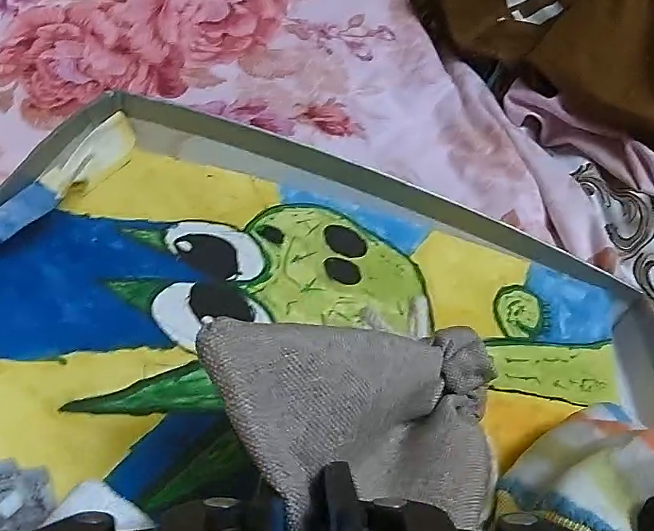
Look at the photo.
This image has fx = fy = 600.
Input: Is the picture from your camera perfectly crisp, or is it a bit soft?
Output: It's a bit soft, with fine detail smeared, though the main shapes are still clear.
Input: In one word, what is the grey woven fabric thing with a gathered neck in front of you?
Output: Pouch
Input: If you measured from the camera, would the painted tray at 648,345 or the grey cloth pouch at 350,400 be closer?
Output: For the painted tray at 648,345 versus the grey cloth pouch at 350,400, closer to the camera is the grey cloth pouch.
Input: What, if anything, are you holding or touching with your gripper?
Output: My black fingers are at the lower part of the grey cloth pouch and seem to be touching it, but I can't tell if they have a firm grip.
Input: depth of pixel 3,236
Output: Pixel 3,236 has a depth from the camera of 0.21 meters.
